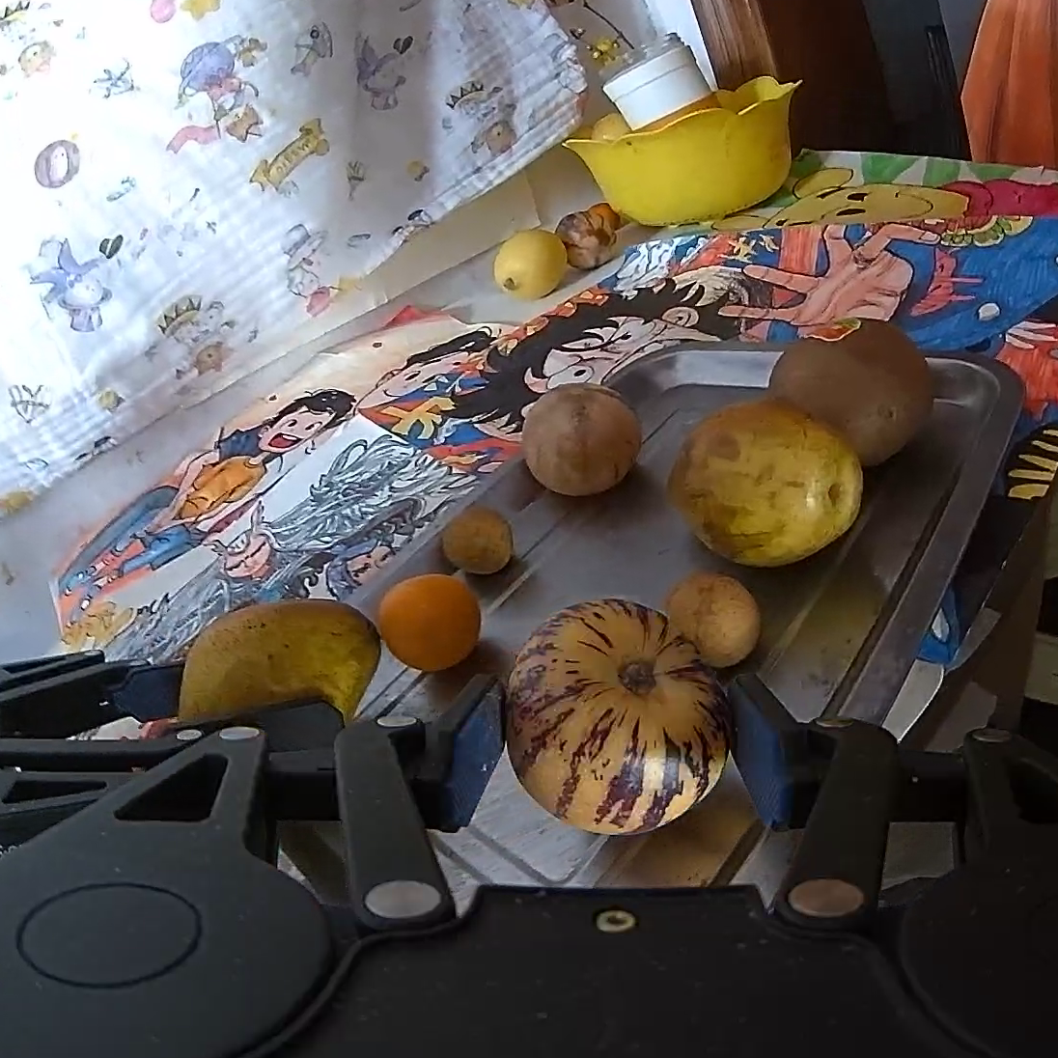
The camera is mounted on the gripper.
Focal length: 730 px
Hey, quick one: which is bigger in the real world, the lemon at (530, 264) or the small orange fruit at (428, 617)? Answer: the lemon
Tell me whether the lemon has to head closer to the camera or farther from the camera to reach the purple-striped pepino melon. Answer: closer
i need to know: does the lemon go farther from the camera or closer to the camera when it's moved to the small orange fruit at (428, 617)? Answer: closer
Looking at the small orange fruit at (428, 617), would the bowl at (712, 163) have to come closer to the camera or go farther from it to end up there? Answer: closer
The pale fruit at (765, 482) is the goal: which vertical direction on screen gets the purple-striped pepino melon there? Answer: up
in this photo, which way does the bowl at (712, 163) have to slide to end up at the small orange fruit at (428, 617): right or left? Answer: left
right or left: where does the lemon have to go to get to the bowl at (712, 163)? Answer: right
